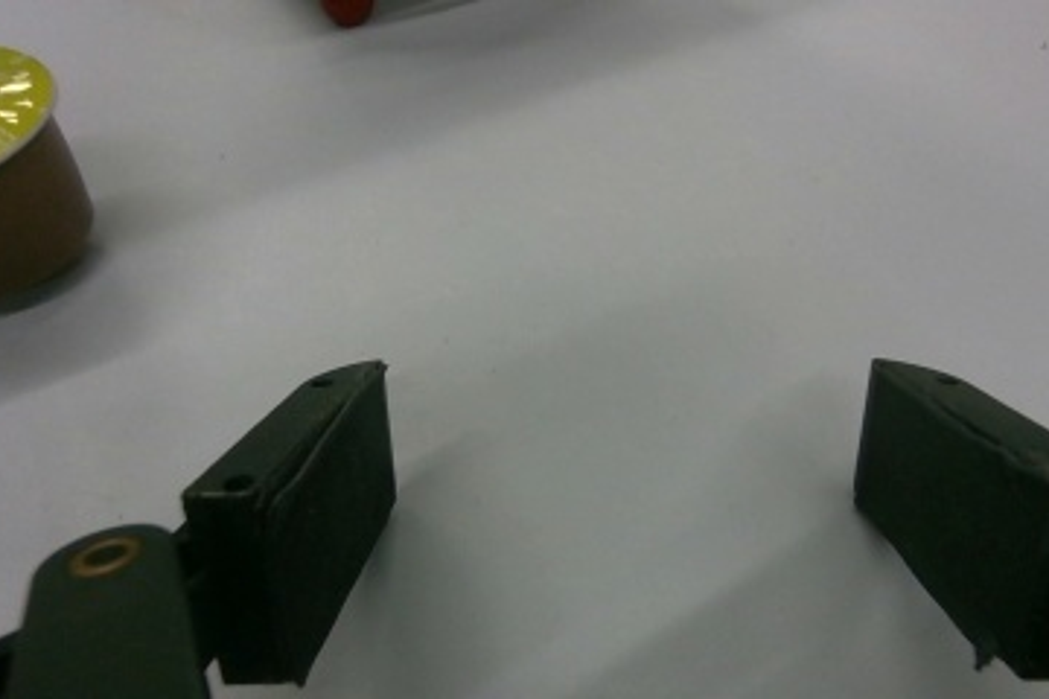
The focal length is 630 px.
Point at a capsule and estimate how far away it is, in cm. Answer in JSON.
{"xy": [1, 176], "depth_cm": 10.4}
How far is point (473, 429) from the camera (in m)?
0.110
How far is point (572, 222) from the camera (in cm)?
14.2
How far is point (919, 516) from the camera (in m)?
0.077
